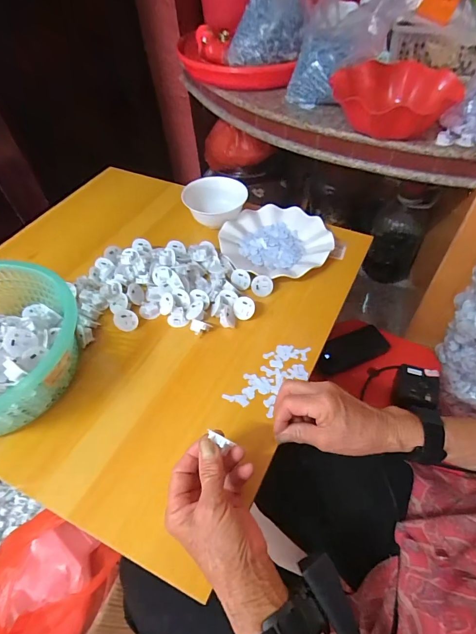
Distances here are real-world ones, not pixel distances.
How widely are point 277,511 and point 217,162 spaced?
1020 millimetres

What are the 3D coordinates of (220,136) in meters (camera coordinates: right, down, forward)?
(-0.044, -0.509, 1.089)

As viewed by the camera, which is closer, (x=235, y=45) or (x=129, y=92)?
(x=235, y=45)

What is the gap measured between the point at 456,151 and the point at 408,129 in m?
0.10

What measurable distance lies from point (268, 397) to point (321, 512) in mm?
226

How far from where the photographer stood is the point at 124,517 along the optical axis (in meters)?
0.34

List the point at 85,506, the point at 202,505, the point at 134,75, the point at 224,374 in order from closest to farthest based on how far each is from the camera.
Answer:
the point at 202,505
the point at 85,506
the point at 224,374
the point at 134,75

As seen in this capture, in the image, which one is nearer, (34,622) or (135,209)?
(34,622)

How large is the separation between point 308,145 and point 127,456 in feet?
2.26

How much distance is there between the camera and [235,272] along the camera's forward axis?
55.9 centimetres

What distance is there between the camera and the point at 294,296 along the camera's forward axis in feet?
1.80

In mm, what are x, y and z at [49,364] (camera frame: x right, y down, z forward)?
(-210, 57, 400)

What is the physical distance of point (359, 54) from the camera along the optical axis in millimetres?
691

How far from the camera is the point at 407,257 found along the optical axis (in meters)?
1.10

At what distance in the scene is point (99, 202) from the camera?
751 mm

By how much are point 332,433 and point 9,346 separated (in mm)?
369

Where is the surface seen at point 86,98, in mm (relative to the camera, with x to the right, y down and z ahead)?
(-461, -657, 1202)

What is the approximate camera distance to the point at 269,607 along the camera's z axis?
24.8 centimetres

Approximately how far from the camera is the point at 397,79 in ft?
2.38

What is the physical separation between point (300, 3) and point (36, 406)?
0.89 meters

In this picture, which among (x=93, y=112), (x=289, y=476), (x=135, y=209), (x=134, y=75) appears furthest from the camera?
(x=93, y=112)

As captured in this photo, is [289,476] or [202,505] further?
[289,476]

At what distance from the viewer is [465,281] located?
0.75m
